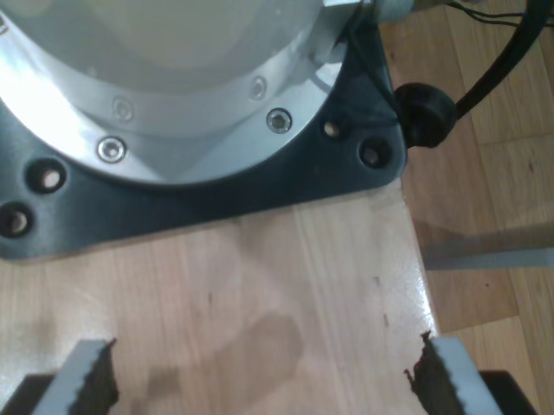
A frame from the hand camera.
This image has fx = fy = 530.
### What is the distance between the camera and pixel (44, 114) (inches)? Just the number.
6.3

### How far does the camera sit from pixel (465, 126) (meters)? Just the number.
1.119

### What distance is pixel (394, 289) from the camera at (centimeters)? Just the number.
19.0

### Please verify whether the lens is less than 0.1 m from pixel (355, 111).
Nope

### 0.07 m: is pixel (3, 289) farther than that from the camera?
Yep

